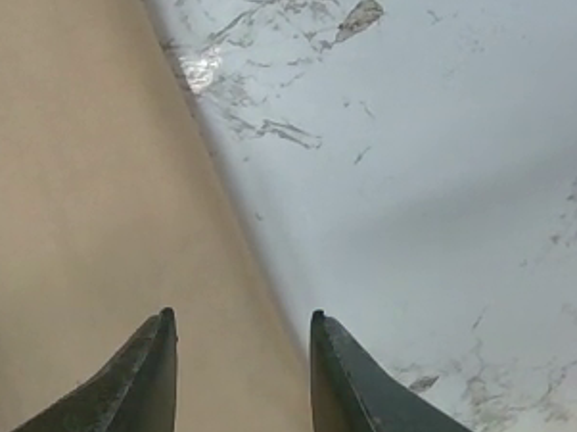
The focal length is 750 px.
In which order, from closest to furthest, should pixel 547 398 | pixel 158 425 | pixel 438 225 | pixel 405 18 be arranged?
pixel 158 425 → pixel 405 18 → pixel 438 225 → pixel 547 398

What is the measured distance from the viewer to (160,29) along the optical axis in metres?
0.218

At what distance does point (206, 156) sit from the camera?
23.3 cm

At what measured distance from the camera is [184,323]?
0.842 feet

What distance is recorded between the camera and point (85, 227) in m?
0.243

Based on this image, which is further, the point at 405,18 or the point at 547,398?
the point at 547,398

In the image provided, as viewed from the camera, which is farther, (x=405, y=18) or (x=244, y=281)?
(x=244, y=281)

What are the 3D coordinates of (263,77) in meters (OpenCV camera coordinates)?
(-0.008, -0.041, 0.223)

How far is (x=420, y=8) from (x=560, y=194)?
73 mm

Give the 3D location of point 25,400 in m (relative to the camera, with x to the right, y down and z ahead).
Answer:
(-0.098, 0.068, 0.272)

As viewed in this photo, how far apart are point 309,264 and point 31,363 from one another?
108mm

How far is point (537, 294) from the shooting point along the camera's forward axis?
25.0cm

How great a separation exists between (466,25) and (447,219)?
0.197 ft

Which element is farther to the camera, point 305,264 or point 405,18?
point 305,264

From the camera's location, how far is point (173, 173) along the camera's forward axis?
23.5cm

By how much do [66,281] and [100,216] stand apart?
0.093 feet

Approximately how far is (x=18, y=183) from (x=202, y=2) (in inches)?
3.28

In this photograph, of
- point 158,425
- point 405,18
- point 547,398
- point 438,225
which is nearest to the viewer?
point 158,425

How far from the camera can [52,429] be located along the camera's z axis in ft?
0.295

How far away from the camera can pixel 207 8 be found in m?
0.215

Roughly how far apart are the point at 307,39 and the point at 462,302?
0.101 m

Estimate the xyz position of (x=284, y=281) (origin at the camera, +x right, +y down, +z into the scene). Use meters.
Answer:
(-0.001, 0.022, 0.250)

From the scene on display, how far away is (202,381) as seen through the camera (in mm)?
266
